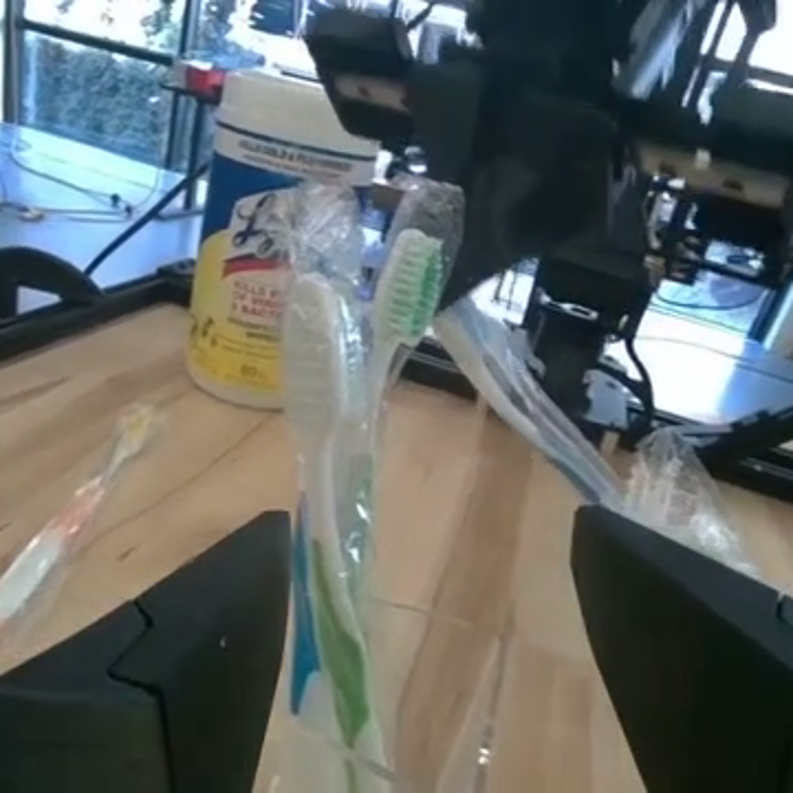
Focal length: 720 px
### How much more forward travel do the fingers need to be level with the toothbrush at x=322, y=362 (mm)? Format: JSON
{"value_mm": 41}

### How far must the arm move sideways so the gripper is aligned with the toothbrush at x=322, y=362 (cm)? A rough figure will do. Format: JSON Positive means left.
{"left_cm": 2}

